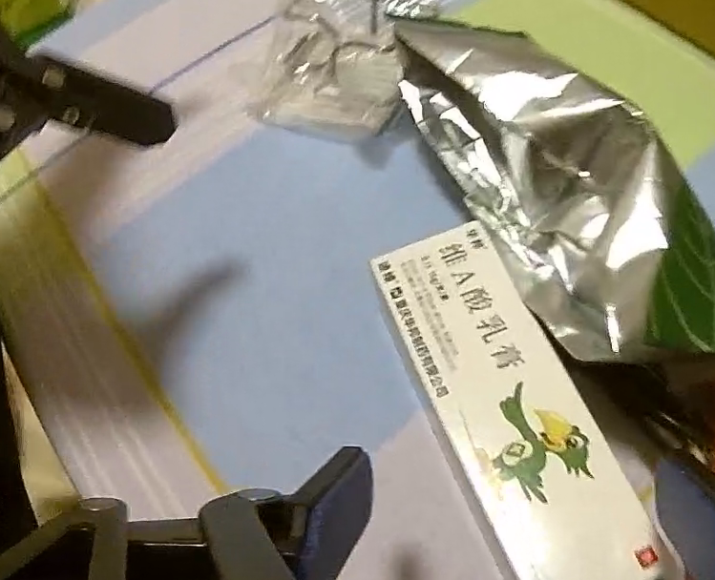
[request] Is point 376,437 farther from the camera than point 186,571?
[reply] yes
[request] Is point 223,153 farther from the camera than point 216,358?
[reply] yes
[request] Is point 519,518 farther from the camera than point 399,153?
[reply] no
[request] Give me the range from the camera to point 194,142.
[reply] 12.7 inches
